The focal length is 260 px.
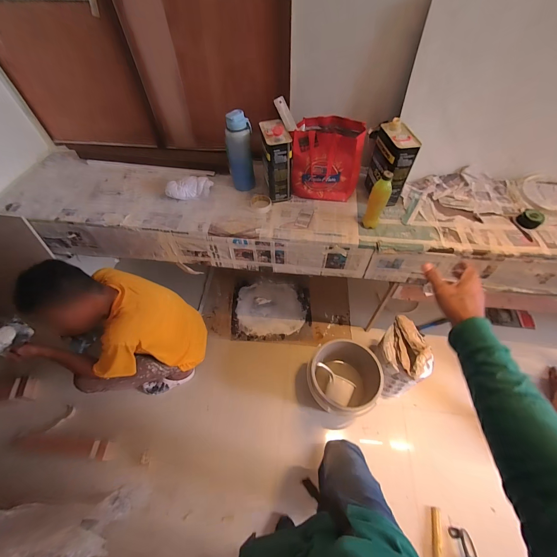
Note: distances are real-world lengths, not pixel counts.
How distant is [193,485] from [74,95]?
1.831m

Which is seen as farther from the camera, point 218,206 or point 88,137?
point 88,137

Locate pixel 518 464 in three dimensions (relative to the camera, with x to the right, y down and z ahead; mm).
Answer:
(307, 238, 337)

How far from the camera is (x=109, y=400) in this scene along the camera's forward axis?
4.849ft

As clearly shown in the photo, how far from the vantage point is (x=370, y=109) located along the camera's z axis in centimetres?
101.5

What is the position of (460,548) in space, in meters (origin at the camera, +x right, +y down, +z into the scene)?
(0.706, 1.047, 1.025)

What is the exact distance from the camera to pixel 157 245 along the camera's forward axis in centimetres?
111.8

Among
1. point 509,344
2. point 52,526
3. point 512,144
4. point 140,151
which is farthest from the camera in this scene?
point 509,344

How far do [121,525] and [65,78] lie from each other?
1.882 meters

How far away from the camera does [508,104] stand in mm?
1035

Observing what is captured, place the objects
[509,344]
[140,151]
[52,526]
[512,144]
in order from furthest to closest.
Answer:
[509,344], [140,151], [512,144], [52,526]

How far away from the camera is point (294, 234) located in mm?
996

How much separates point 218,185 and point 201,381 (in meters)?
1.068

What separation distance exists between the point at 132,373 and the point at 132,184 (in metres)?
0.826

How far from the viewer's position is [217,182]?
45.44 inches

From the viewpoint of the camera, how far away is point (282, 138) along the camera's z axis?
2.999 feet

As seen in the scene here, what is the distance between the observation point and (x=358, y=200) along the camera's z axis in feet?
3.627

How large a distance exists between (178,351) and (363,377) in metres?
0.892

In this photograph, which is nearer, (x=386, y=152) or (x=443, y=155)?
(x=386, y=152)

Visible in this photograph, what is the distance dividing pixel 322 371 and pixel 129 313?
3.021 feet

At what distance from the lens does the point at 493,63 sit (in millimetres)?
972

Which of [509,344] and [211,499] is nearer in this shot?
[211,499]

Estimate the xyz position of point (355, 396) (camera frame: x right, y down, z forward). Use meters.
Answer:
(0.383, 0.584, 1.311)
